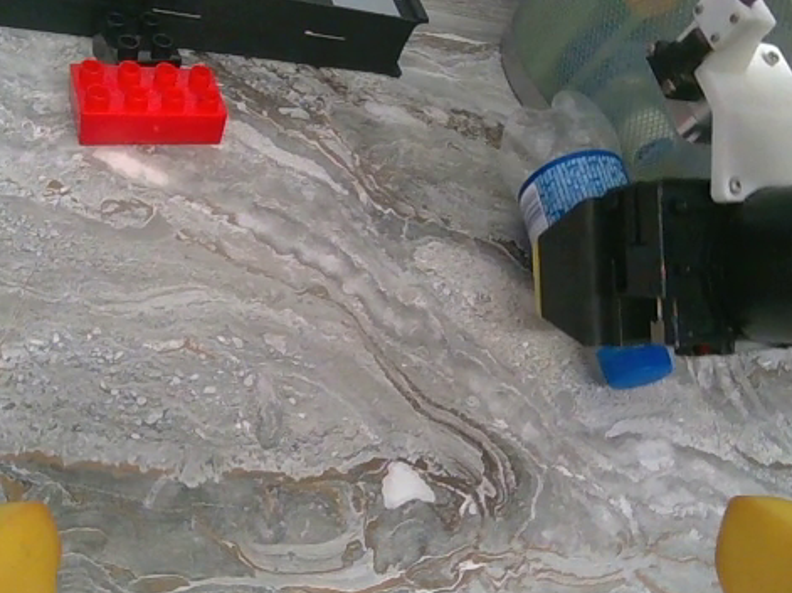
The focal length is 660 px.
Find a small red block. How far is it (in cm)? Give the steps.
Position in the image: (148, 101)
Opposite edges: (71, 102), (224, 102)
Span in pixels = 224 - 71 = 153 px
Physical span ≈ 6.5 cm
Distance from the camera = focal length · physical span / span in pixels = 660 · 6.5 / 153 = 28.0 cm
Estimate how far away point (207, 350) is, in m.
0.254
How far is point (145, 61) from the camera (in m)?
0.303
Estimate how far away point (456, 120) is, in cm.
40.4
